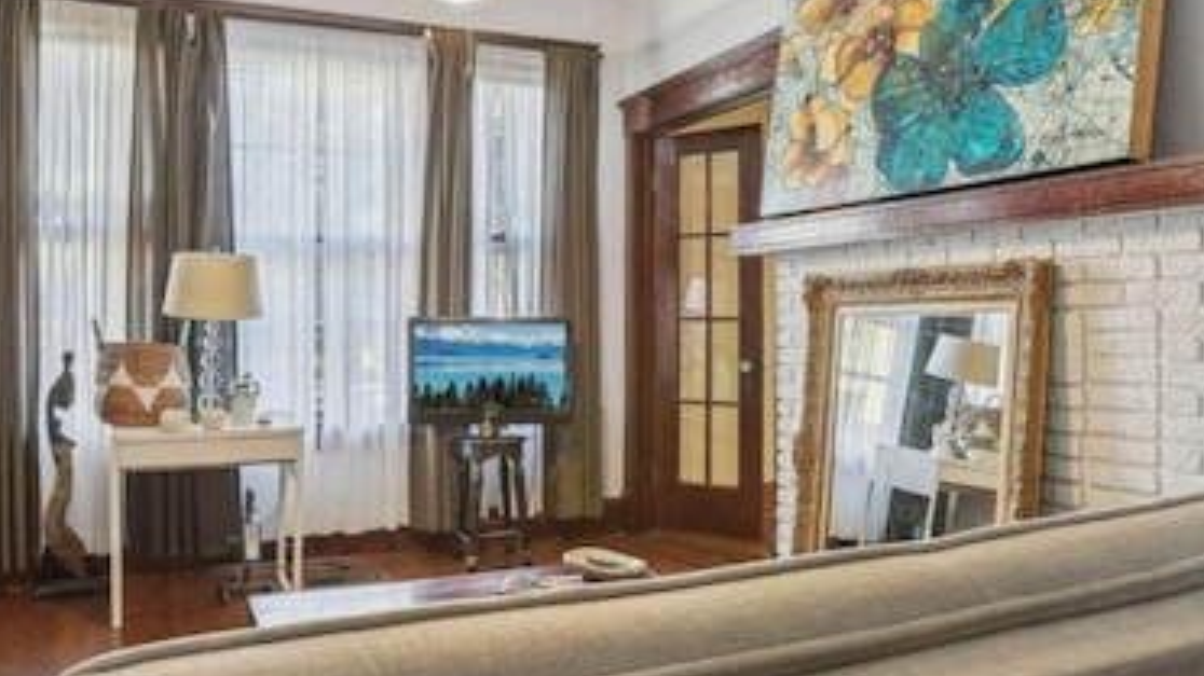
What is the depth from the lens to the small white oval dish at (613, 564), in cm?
280.9
